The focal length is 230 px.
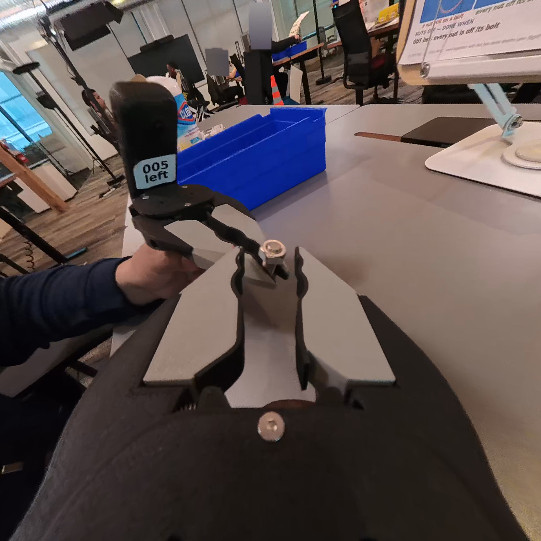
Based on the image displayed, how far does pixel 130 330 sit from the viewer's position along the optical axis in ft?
0.997

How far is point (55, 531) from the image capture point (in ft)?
0.121

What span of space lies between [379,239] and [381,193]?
10.5 centimetres

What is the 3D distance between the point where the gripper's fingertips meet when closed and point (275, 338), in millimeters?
110

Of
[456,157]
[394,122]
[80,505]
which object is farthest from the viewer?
[394,122]

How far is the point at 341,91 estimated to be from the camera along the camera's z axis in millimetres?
4148

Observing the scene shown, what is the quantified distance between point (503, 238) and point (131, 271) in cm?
39.9

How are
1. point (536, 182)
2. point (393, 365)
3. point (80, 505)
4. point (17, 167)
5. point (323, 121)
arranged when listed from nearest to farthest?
point (80, 505) → point (393, 365) → point (536, 182) → point (323, 121) → point (17, 167)

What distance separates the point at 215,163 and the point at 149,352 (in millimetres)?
545

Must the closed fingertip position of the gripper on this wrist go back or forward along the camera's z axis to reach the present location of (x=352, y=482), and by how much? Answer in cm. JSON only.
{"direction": "back", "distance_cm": 11.1}

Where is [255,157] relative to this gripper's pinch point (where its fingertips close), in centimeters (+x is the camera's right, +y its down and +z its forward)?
(-2.3, -16.7, 21.4)

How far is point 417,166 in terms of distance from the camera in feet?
1.188

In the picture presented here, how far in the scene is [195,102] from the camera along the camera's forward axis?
12.373 ft

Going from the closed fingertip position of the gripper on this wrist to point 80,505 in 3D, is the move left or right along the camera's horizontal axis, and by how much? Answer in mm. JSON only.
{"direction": "left", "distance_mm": 32}

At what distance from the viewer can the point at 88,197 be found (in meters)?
4.478

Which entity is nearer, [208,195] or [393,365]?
[393,365]

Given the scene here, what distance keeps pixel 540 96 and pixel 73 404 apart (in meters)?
3.206

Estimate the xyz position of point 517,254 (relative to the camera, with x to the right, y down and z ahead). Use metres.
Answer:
(0.229, -0.015, 0.210)

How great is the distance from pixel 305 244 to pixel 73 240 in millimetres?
3850

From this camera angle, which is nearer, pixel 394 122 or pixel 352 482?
pixel 352 482

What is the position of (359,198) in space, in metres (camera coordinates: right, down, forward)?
(0.138, -0.111, 0.349)

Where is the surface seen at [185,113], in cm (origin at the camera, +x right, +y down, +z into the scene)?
(-25.2, -46.5, 67.1)

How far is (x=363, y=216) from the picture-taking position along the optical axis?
31.8cm

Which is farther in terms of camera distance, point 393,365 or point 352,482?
point 393,365

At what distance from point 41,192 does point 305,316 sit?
5.714 metres

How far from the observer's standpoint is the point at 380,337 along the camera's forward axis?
0.075m

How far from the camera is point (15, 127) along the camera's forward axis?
472.5 centimetres
